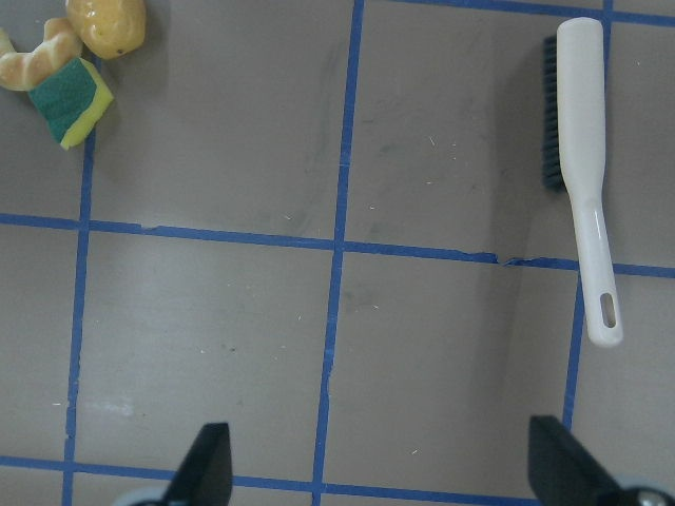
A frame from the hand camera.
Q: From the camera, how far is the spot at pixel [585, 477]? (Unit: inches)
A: 4.4 inches.
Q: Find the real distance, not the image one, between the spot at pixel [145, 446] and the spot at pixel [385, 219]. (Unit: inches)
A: 12.7 inches.
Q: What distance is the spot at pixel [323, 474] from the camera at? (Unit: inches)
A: 18.9 inches.
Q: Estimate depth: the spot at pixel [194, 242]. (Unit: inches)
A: 18.5 inches.
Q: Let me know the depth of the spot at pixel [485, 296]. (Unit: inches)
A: 18.5 inches.
